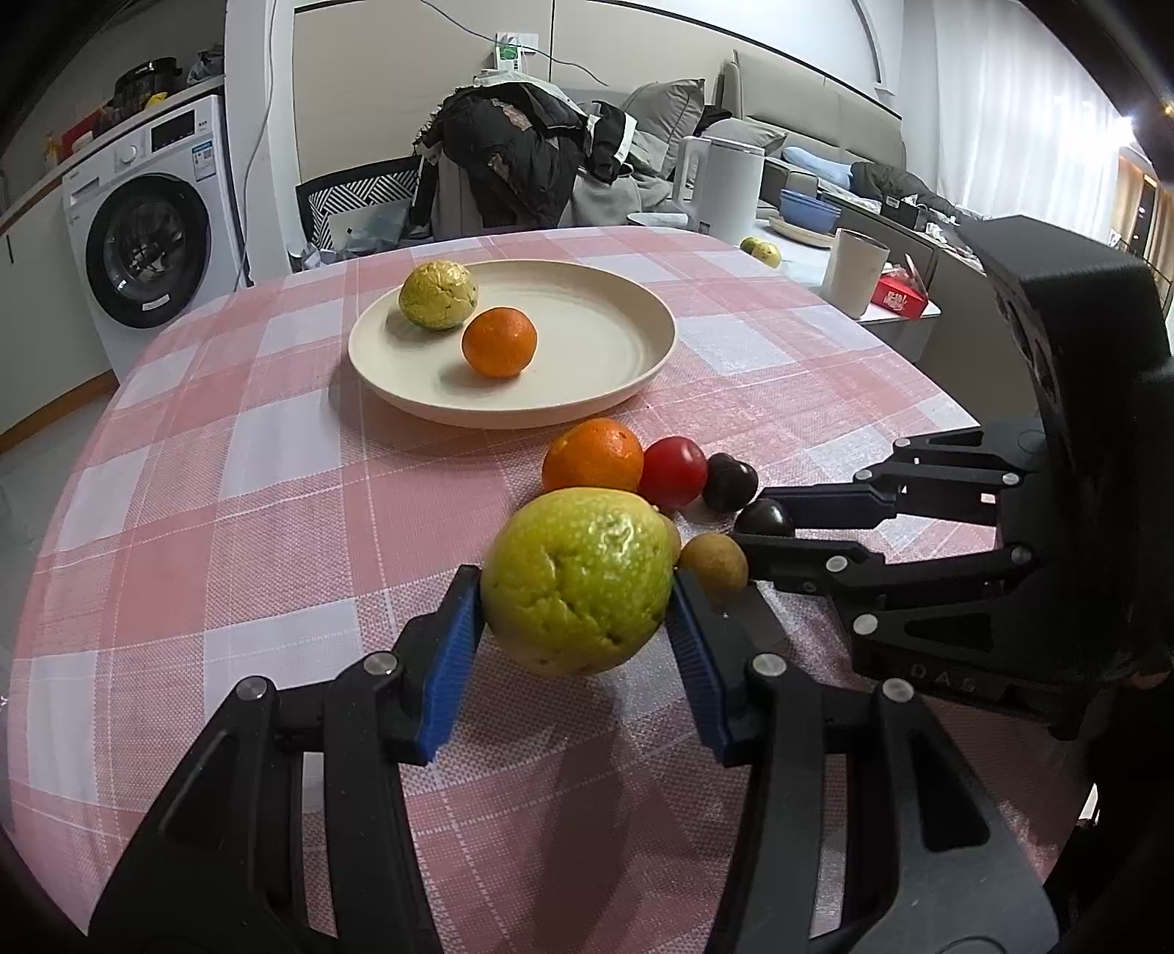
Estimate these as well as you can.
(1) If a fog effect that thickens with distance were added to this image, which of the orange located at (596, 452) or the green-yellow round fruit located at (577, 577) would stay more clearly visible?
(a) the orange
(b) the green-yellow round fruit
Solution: (b) the green-yellow round fruit
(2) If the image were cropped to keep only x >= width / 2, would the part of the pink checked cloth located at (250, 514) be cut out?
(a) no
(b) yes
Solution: (b) yes
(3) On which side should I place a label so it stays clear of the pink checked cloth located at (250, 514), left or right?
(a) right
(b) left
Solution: (a) right
